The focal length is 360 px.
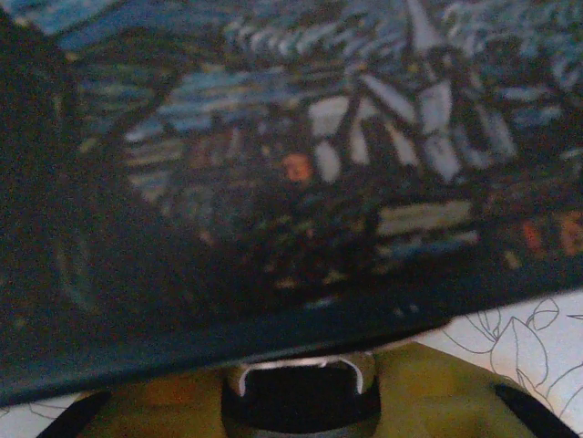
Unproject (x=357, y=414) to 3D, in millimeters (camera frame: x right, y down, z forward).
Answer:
(11, 33, 59)

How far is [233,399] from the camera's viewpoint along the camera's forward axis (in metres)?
0.06

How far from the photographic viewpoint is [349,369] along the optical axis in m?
0.06

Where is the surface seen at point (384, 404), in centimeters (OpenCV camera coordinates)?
(1.5, 3.1, 5.9)

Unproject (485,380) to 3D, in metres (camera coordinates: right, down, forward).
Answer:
(0.035, 0.030, 0.065)

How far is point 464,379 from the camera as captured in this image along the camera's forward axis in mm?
65

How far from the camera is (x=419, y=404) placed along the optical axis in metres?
0.06

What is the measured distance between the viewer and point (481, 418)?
0.06 metres

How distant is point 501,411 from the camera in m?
0.06

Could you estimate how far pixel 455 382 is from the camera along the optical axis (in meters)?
0.07

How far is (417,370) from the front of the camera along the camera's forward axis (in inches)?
2.74

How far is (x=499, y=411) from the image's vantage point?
0.183 ft
